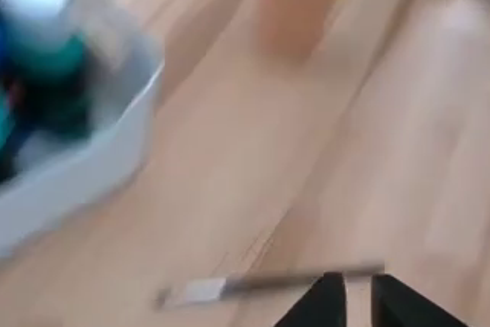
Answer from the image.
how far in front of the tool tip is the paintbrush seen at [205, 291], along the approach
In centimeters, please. 15.5 cm
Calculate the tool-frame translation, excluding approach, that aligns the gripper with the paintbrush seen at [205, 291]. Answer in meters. 0.074 m to the left; 0.083 m down
